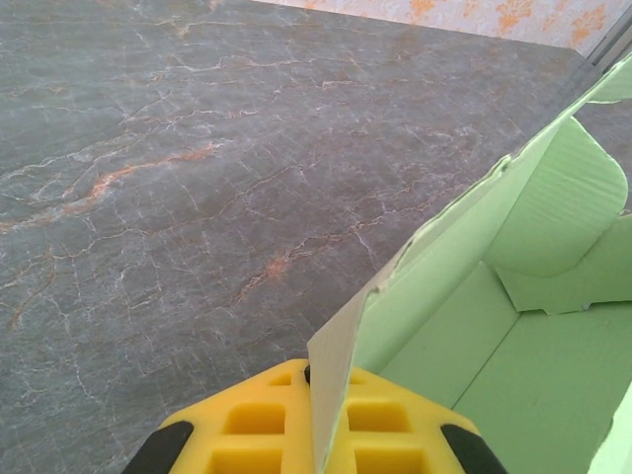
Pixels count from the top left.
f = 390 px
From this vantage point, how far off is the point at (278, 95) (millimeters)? It's roughly 327 mm from the lens.
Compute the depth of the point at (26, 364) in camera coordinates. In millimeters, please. It's roughly 163 mm from the lens.
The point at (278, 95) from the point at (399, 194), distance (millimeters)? 133 mm
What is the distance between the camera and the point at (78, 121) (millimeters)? Close to 253 mm.
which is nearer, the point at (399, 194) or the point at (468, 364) The point at (468, 364) is the nearer one.
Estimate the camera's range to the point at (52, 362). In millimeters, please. 166 mm or so.
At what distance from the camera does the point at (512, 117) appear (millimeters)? The camera is 412 mm from the point at (512, 117).
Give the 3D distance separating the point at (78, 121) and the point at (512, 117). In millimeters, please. approx 404 mm
